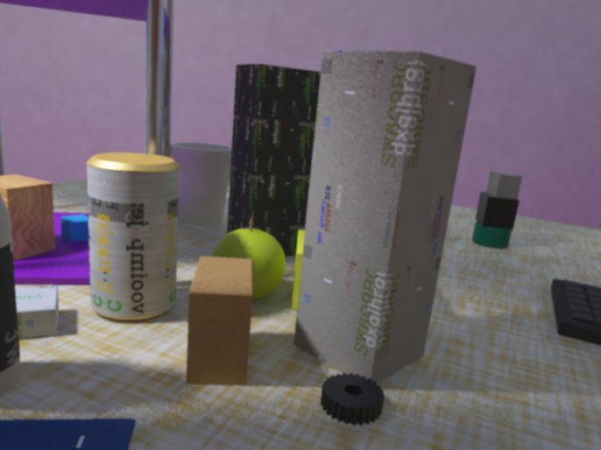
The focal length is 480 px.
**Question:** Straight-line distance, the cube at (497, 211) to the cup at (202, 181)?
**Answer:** 40 centimeters

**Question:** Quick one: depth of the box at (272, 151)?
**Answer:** 52 centimeters

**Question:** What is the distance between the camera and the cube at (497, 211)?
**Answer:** 67 centimeters

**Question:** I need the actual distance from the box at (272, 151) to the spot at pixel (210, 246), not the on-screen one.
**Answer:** 14 centimeters

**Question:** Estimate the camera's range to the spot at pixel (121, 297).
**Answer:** 36 centimeters

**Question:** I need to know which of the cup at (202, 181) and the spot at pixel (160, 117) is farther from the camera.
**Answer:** the cup at (202, 181)

